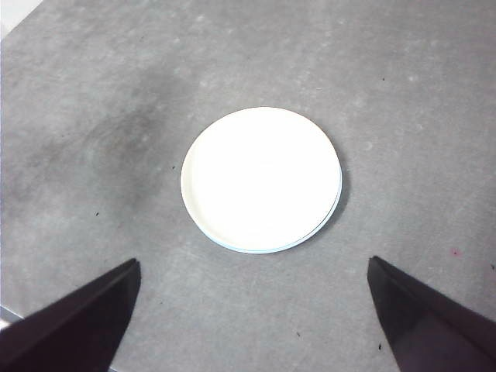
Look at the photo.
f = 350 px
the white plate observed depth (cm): 47
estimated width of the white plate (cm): 20
